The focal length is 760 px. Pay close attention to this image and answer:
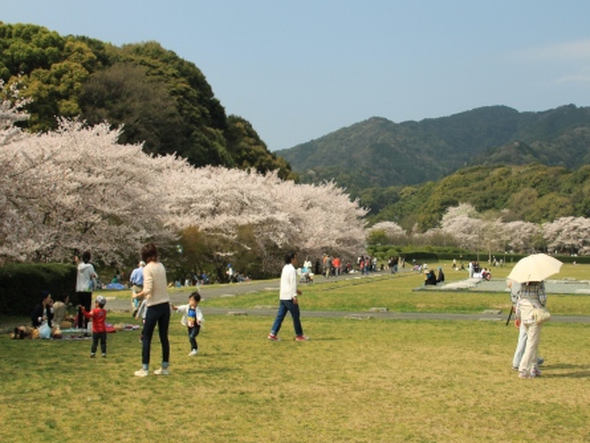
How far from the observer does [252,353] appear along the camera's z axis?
12.9 meters

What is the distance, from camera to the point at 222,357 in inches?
490

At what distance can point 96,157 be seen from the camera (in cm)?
3248

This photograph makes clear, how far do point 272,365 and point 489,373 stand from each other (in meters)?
3.19

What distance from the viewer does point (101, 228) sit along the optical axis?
32.1m

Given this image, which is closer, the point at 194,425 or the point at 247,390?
the point at 194,425

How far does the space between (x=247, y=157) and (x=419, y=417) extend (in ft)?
214

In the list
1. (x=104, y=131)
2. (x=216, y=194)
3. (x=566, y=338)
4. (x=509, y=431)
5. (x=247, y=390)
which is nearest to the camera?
(x=509, y=431)

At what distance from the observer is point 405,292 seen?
31974 mm

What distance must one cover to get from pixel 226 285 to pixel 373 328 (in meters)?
19.8

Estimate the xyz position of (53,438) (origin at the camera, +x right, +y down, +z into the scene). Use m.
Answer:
(-2.20, 1.98, 7.20)

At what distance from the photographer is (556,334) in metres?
16.2

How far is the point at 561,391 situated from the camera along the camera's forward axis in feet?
31.2

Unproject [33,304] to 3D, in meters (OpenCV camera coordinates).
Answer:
(-6.10, 1.93, 18.34)

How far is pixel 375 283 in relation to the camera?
42.0 metres

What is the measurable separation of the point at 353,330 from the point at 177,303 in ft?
33.1

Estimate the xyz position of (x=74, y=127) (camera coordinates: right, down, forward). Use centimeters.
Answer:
(-988, -422, 3491)

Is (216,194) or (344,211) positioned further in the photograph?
(344,211)

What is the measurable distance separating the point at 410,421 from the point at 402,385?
2049 millimetres

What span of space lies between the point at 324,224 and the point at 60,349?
4566cm

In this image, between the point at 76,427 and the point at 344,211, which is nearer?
the point at 76,427

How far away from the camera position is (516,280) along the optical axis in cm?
1060

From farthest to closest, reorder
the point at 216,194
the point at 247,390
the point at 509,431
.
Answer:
the point at 216,194 > the point at 247,390 > the point at 509,431
